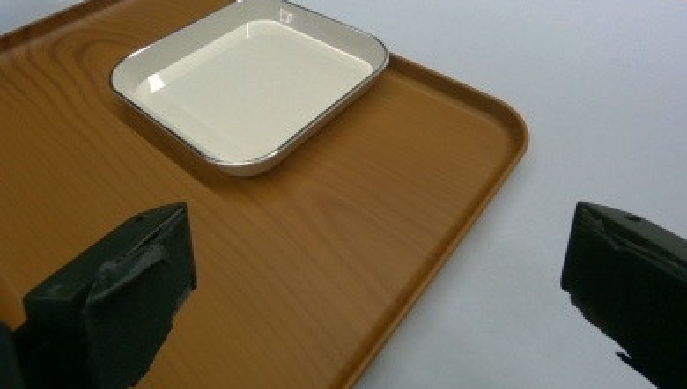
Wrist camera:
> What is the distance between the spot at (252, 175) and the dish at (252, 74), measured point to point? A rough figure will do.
The distance is about 101 mm.
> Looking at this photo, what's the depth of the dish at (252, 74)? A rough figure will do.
The depth is 281 mm.
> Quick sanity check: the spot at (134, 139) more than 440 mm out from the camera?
nope
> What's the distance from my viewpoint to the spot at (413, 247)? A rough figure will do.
Its depth is about 192 mm.
